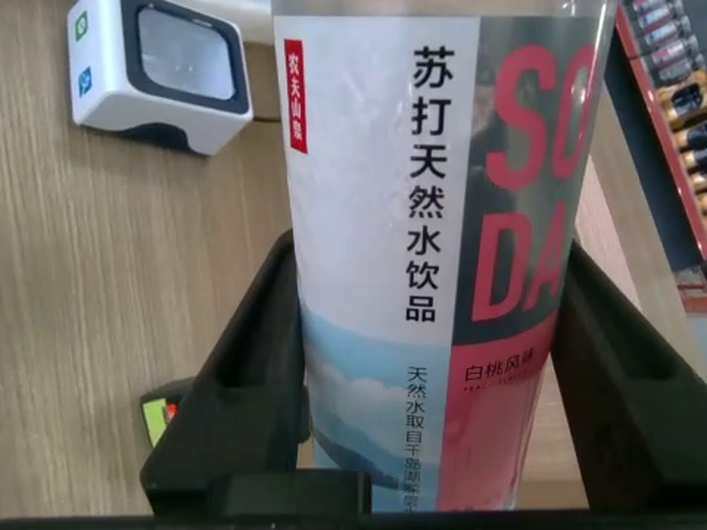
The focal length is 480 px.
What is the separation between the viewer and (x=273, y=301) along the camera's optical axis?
0.10 metres

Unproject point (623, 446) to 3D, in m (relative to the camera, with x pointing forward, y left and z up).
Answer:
(0.071, -0.041, -0.028)

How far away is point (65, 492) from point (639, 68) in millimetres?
2203

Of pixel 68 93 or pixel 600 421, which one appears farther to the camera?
pixel 68 93

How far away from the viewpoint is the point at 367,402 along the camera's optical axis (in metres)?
0.09

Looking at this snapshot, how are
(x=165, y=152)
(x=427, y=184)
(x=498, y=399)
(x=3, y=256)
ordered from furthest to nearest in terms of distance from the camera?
(x=165, y=152) → (x=3, y=256) → (x=498, y=399) → (x=427, y=184)

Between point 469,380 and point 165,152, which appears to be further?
point 165,152

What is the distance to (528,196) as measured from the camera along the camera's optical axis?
72 mm

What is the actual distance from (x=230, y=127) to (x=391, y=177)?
1.109 ft

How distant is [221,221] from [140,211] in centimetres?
6.8

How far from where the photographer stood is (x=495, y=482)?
10.1cm

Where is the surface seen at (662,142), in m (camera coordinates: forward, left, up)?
(1.793, -1.196, 0.478)

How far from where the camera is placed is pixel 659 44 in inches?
71.88

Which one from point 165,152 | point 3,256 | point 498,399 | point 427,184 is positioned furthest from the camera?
point 165,152

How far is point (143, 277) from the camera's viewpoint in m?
0.36

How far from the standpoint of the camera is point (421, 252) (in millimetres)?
74

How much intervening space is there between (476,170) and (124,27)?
0.35 metres

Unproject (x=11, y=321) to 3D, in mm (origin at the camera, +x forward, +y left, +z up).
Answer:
(295, 203, -34)

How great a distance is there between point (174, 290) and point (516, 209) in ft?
1.11

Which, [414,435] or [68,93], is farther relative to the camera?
[68,93]

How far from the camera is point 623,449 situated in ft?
0.23

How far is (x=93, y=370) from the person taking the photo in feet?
1.04
